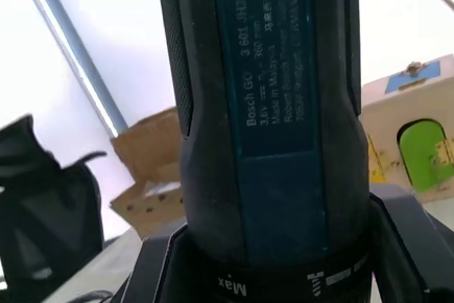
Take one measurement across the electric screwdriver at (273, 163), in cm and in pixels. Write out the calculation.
Physical size ~ 3.4 cm
Edge pixels: (180, 168), (366, 159)
Size in pixels = sqrt((366 - 180)**2 + (168 - 159)**2) = 186 px
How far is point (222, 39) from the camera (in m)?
0.063
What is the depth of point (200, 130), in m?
0.069
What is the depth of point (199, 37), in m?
0.064
